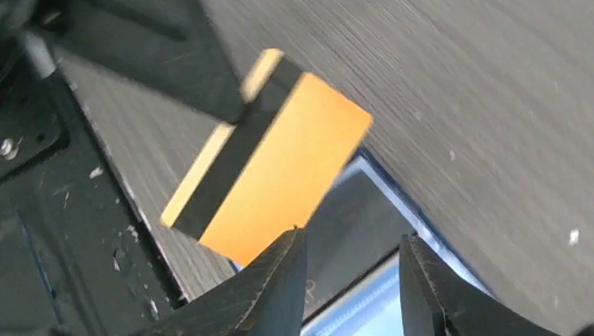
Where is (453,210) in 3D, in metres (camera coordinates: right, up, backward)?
(0.088, -0.024, -0.279)

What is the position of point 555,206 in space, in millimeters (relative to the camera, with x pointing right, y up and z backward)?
(142, -21, -265)

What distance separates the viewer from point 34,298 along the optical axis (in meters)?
0.316

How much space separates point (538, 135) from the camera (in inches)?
11.26

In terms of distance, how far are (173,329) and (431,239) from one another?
0.208m

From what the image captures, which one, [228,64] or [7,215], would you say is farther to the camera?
[7,215]

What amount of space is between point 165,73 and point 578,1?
27.4 cm

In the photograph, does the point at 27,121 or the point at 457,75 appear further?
the point at 27,121

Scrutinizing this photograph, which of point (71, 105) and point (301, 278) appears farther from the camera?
point (71, 105)

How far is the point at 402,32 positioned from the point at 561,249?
175 millimetres

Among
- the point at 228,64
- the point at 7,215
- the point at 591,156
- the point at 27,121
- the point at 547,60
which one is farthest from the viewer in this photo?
the point at 27,121

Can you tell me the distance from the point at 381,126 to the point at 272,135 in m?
0.118

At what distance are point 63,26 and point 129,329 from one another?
0.175m

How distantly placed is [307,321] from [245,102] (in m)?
0.119

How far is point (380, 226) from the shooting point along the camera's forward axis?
275 millimetres

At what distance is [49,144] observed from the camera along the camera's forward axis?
36.2 centimetres

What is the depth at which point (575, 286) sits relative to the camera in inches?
9.59

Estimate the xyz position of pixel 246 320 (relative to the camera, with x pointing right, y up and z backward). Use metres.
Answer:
(-0.008, -0.025, -0.084)

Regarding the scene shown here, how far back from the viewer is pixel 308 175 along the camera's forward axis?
219 mm

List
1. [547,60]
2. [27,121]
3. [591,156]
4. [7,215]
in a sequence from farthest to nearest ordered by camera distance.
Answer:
[27,121] → [7,215] → [547,60] → [591,156]

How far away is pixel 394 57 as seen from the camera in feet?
1.104

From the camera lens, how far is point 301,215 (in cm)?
22.1

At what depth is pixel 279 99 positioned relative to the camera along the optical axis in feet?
0.700
